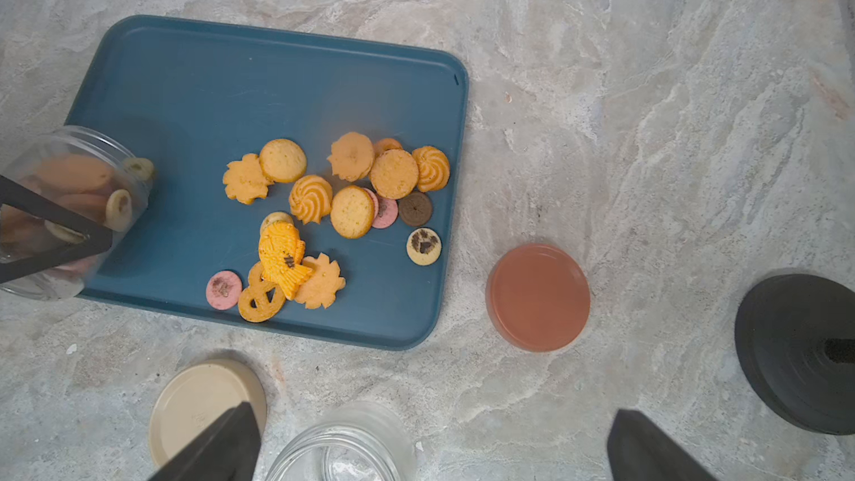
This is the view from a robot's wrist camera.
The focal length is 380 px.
If a robot told to pick up whichever of the jar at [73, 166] or the round tan lid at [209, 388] is on the left grabbed the wrong one, which did it grab?
the round tan lid

When the jar is pulled away from the round tan lid, which side of the jar goes last, right or left?
right

Reading the picture downward from its upper edge, which comes last, the round tan lid or the jar?
the round tan lid

If a printed copy of the photo were rotated by 180 degrees once, where would the blue tray at [190, 91] be, right or left?
right

